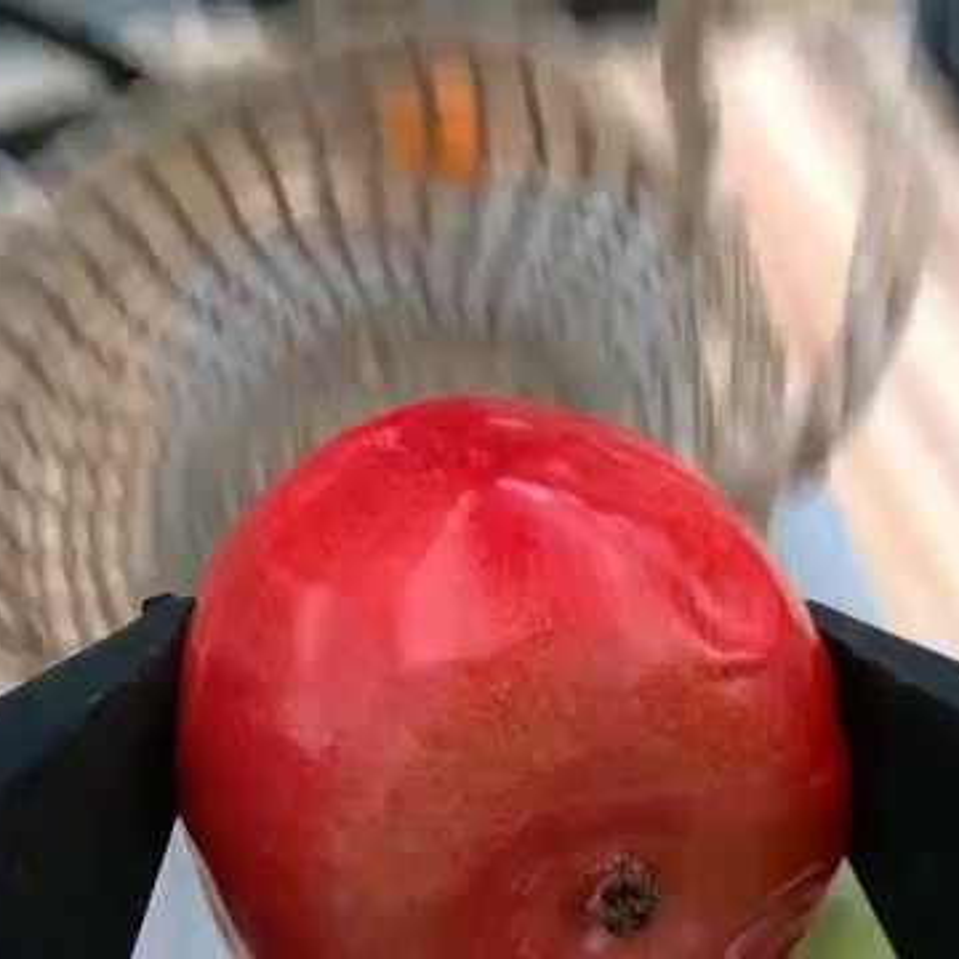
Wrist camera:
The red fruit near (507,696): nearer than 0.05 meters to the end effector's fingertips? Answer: yes
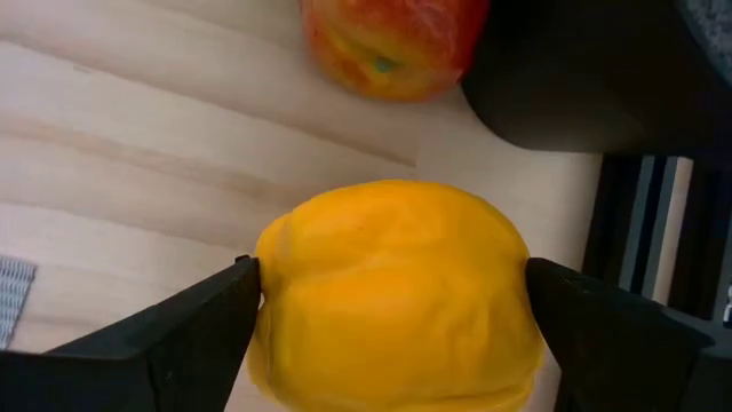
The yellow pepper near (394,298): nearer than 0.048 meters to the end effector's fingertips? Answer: yes
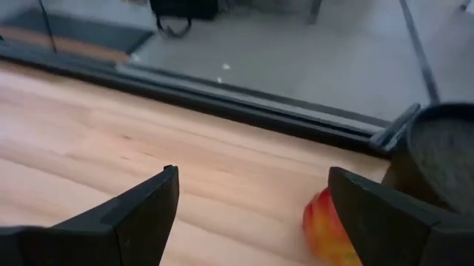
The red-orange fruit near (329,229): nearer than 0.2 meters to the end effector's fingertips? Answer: yes
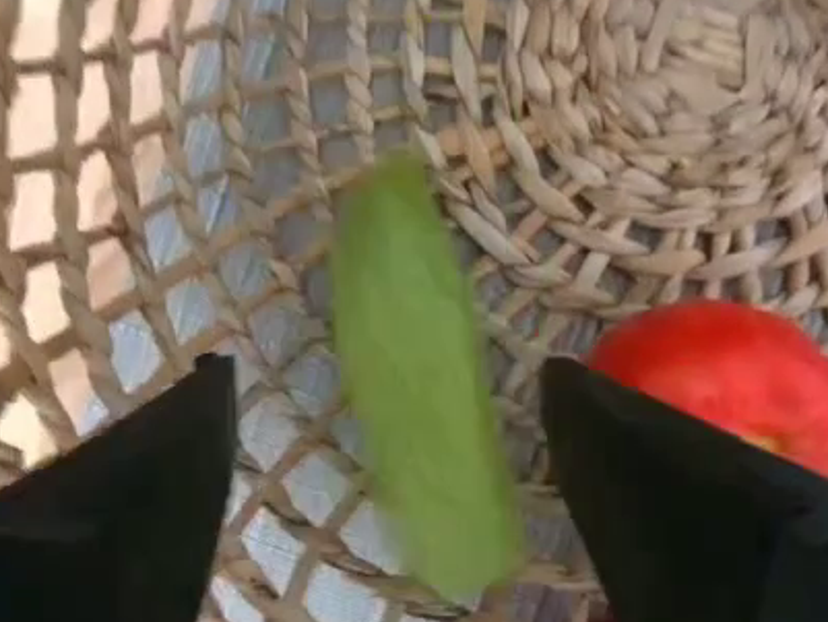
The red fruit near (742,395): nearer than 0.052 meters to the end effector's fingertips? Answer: no
